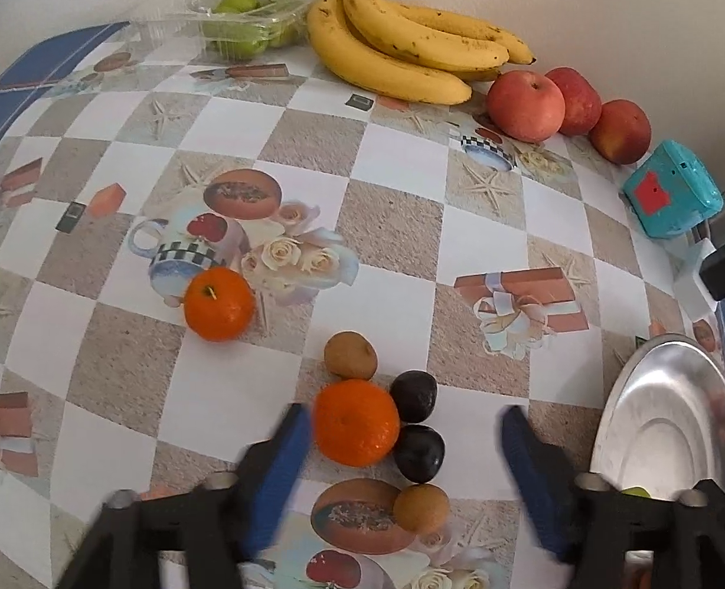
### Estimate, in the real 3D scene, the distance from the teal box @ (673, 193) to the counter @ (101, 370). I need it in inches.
18.7 in

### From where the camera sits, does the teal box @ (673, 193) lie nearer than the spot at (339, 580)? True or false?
false

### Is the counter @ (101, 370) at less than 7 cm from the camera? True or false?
false

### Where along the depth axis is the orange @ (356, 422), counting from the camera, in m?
0.147 m

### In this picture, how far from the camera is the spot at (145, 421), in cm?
15.8 cm

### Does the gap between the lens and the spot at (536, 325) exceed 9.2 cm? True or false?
true

